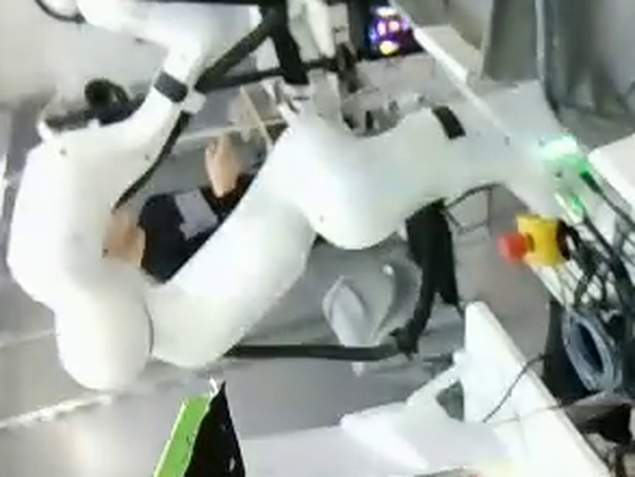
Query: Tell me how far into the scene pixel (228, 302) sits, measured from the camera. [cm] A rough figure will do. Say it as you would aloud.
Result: ninety-two centimetres
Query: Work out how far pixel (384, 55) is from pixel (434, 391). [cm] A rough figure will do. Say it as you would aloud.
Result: one hundred seventy-three centimetres
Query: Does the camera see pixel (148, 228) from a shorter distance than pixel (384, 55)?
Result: yes
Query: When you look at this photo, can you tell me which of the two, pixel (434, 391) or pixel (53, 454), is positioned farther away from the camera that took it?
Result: pixel (53, 454)
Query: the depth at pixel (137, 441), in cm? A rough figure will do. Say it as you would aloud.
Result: three hundred fifty-six centimetres
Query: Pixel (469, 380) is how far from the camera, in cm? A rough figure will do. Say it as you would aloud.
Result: one hundred thirty-six centimetres
